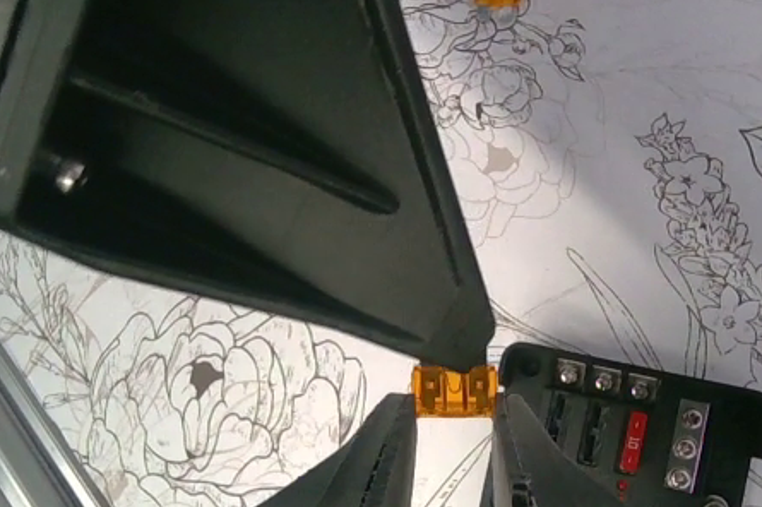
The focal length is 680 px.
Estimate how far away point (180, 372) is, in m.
0.29
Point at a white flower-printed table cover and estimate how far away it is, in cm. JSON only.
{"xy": [723, 149], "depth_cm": 24.8}
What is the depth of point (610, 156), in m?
0.26
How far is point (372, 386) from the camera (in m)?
0.27
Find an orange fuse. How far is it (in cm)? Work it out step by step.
Position in the image: (446, 393)
Edge pixels: (413, 392), (497, 390)
Span in the image = √((497 − 413)² + (392 − 390)²) = 84 px
True span ≈ 1.8 cm
Distance from the camera = focal length × true span ÷ span in the image = 680 × 1.8 ÷ 84 = 14.6 cm
